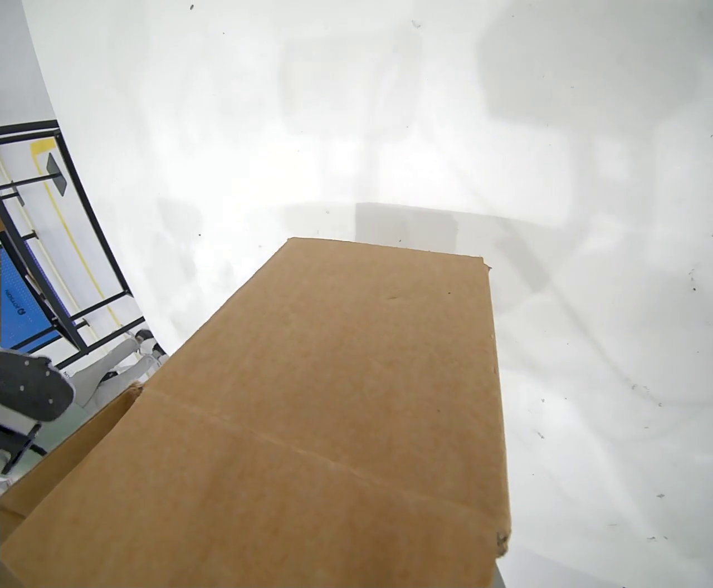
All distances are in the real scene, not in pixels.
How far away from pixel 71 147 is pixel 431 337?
416mm

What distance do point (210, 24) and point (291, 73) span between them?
0.06m

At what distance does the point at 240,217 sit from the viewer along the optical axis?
0.21m

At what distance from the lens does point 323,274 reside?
0.10m

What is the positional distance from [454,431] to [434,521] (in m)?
0.02

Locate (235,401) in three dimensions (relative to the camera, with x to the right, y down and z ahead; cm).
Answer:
(-2.5, 2.7, 6.5)

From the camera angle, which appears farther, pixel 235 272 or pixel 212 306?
pixel 212 306

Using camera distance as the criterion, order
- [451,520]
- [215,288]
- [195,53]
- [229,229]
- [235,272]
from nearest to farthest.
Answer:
[451,520]
[195,53]
[229,229]
[235,272]
[215,288]

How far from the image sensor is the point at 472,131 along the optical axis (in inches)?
4.33

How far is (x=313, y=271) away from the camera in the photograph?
0.10 m

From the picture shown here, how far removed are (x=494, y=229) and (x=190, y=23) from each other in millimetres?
209

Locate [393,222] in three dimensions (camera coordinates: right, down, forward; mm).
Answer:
(29, -37, 148)

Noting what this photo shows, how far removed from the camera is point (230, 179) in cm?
19.3

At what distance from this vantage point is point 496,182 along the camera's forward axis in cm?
11.4

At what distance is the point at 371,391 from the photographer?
66mm

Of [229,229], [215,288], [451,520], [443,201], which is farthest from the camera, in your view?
[215,288]

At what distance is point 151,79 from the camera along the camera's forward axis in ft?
0.60

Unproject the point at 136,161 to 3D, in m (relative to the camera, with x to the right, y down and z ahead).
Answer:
(-0.184, -0.117, 0.237)

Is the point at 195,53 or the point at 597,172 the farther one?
the point at 195,53

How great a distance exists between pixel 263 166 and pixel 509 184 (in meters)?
0.14

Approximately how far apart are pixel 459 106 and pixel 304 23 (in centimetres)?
8.5

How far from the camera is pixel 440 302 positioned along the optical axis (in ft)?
0.29
